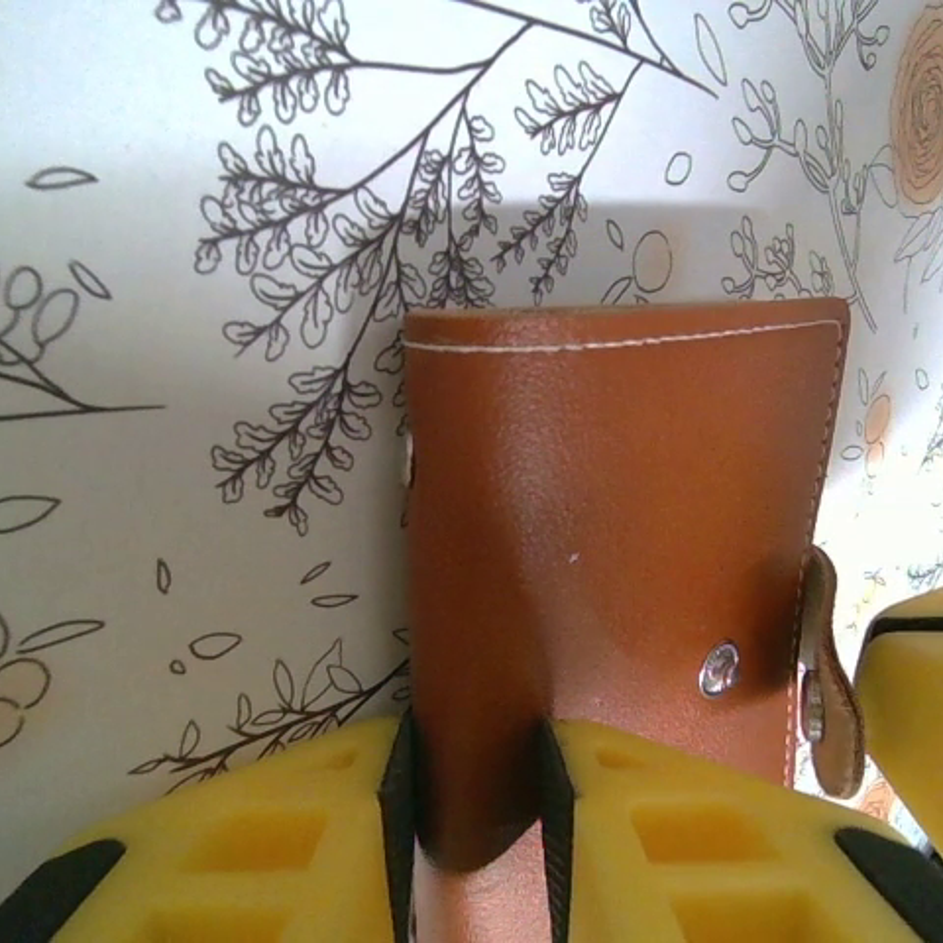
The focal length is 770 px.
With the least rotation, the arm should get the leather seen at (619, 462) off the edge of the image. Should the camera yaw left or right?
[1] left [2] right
[1] left
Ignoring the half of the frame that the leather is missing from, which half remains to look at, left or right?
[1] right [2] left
[1] right
